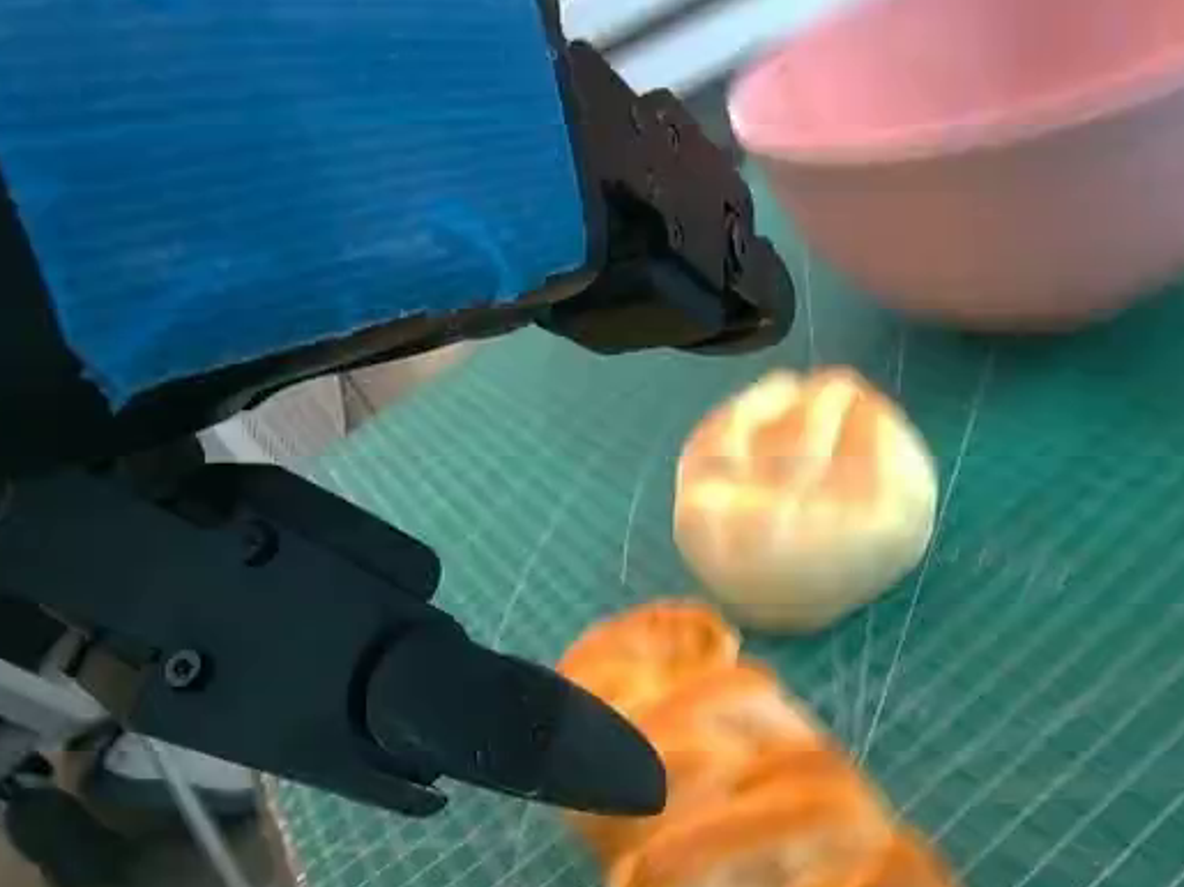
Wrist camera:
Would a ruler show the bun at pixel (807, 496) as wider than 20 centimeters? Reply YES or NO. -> NO
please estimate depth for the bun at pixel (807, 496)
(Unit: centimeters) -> Approximately 24.6 centimeters.
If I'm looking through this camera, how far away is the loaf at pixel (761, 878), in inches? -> About 6.5 inches.
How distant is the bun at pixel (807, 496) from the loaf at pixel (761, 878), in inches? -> Roughly 4.4 inches.
